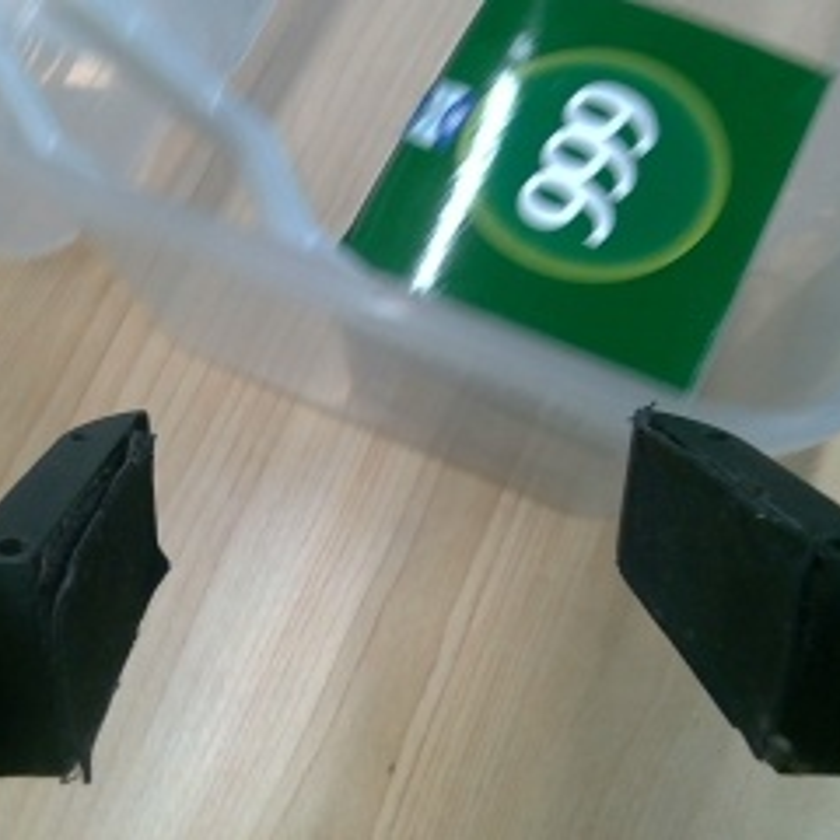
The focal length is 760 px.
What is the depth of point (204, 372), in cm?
24.0
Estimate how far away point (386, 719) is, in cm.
20.4
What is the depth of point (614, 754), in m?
0.20
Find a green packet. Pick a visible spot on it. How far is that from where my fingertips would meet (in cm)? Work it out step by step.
Where the fingertips would meet: pixel (376, 470), depth ≈ 11.4 cm
Green packet: pixel (575, 190), depth ≈ 17.6 cm
Ahead = object depth - fingertip depth = 17.6 - 11.4 = 6.2 cm
Right of the fingertips ≈ 5.2 cm
Down from the fingertips ≈ -6.1 cm
Distance = sqrt(ahead^2 + right^2 + down^2) = sqrt(6.2^2 + 5.2^2 + (-6.1)^2) = 10.1 cm
